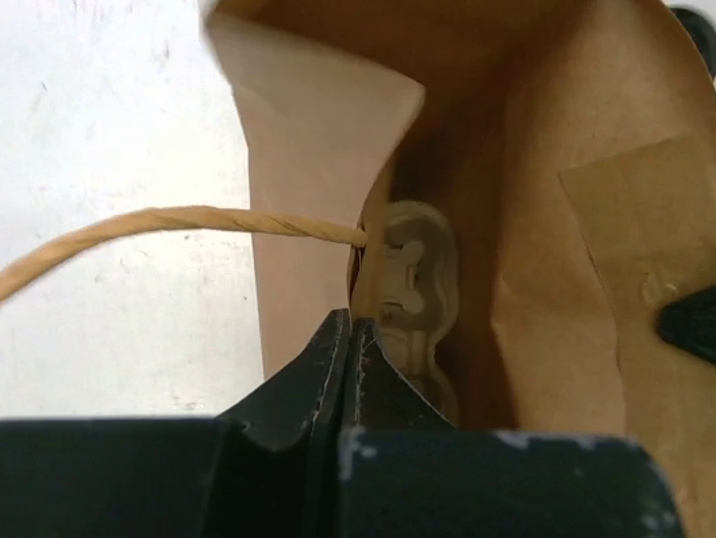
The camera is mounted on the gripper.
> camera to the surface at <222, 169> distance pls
Around 420 mm.
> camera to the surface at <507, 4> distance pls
Around 191 mm.
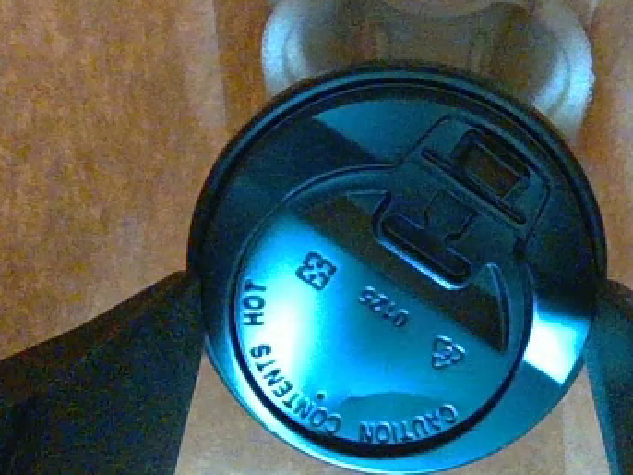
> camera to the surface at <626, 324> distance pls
Around 116 mm.
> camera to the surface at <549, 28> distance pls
Around 214 mm.
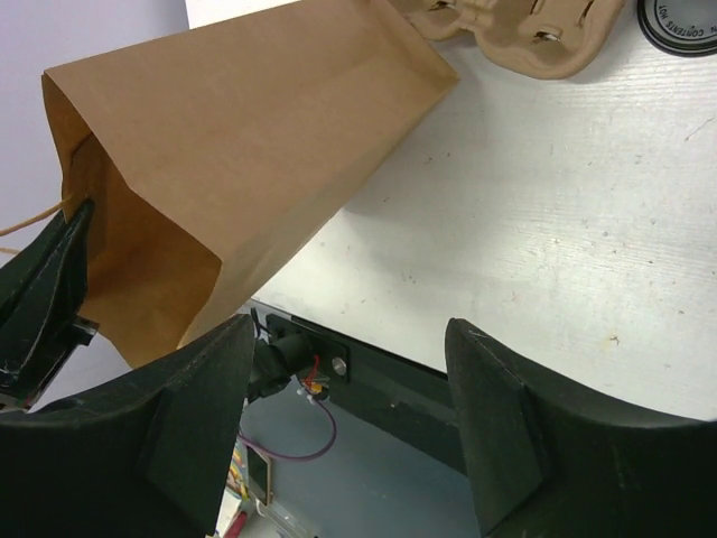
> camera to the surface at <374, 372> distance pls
Around 655 mm.
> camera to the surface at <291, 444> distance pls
Around 891 mm.
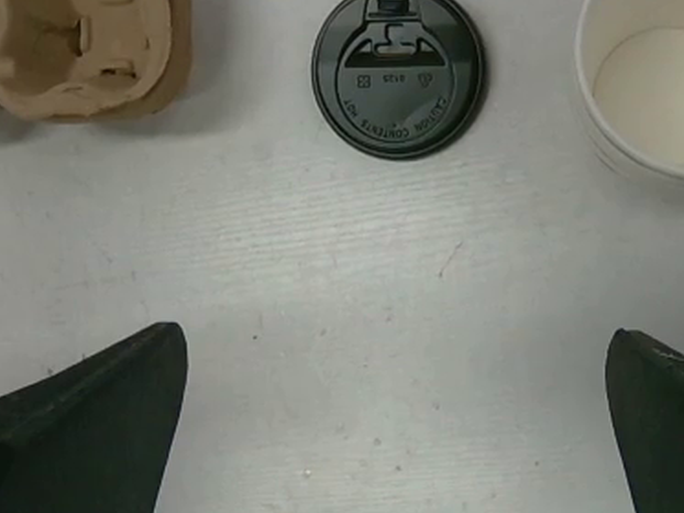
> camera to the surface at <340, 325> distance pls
Around 390 mm.
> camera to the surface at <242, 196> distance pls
Around 404 mm.
